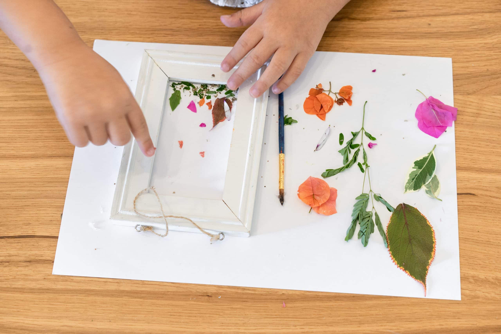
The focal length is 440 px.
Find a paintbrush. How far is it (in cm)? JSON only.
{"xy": [280, 148], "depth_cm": 49.1}
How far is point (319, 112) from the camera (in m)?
0.508
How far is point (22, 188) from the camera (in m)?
0.493
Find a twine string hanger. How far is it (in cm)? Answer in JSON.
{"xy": [165, 218], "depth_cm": 46.2}
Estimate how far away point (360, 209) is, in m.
0.476
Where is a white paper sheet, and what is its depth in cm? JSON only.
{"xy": [290, 224], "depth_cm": 47.9}
